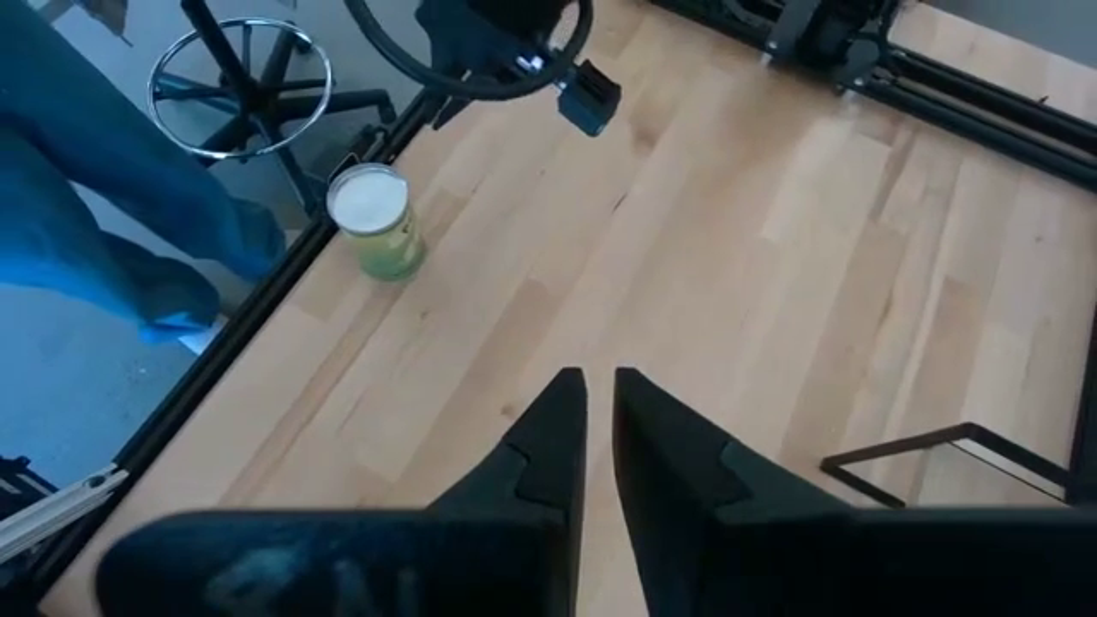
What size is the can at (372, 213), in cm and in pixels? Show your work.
Real size ≈ 11.1 cm
Edge pixels: (358, 164), (391, 279)
Size in the image = sqrt((391 - 358)^2 + (279 - 164)^2) = 120 px
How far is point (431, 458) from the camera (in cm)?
48.4
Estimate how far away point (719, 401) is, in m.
0.514
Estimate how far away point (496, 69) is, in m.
0.331
